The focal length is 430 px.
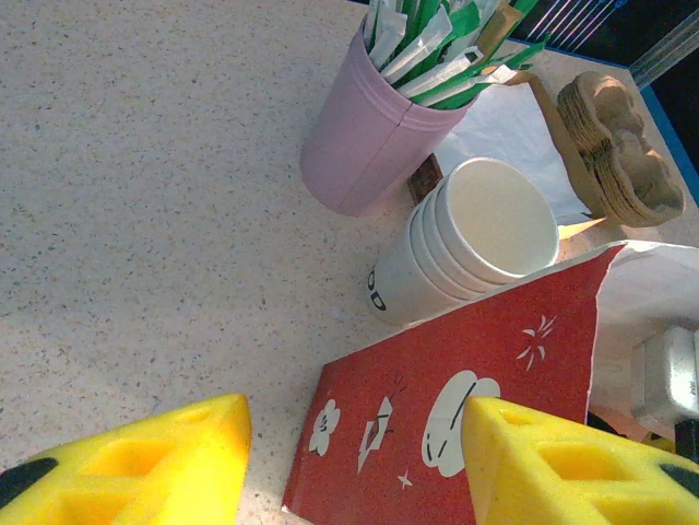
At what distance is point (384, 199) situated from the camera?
0.411 m

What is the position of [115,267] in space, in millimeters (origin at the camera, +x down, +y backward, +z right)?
(4, -326, -181)

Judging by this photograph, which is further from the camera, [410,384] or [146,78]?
[146,78]

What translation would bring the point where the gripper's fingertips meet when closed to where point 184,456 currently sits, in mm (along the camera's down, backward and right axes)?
(-4, 28, -27)

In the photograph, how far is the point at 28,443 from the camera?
267mm

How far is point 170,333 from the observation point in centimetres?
32.3

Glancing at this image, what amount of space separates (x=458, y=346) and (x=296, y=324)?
8.24 inches

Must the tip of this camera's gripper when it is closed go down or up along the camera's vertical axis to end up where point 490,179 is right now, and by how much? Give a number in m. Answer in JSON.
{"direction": "up", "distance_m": 0.091}

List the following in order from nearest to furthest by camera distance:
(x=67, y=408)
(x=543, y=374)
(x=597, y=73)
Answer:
(x=543, y=374) < (x=67, y=408) < (x=597, y=73)

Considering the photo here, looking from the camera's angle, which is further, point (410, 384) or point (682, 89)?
point (682, 89)

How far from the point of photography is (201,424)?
0.075m

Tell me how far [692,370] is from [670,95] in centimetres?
83.7

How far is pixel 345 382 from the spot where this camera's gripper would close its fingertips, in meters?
0.188

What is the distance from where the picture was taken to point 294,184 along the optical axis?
41.5 centimetres

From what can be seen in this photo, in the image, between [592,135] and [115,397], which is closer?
[115,397]

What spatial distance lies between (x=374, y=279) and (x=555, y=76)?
0.530 meters

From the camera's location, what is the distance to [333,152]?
1.188 ft

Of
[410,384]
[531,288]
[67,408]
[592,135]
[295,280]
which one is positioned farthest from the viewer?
[592,135]

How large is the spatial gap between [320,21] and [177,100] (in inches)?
8.80

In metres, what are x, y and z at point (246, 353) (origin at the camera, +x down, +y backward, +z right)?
(0.073, -0.337, -0.082)

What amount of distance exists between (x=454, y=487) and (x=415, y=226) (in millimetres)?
180

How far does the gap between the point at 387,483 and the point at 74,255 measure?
0.928ft

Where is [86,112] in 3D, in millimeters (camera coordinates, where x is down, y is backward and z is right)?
(-130, -365, -228)

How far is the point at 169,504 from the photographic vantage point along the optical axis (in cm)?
5.7

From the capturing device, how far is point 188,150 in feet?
1.269

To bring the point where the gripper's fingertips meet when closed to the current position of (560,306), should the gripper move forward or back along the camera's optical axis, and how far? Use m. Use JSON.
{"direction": "forward", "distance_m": 0.038}

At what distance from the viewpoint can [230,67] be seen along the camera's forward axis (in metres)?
0.442
